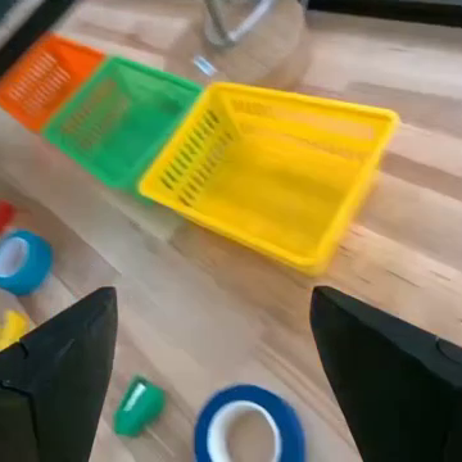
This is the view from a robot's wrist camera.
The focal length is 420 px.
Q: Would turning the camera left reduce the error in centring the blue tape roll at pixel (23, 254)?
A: Yes.
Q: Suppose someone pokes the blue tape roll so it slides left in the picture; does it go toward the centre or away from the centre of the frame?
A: Away from the centre.
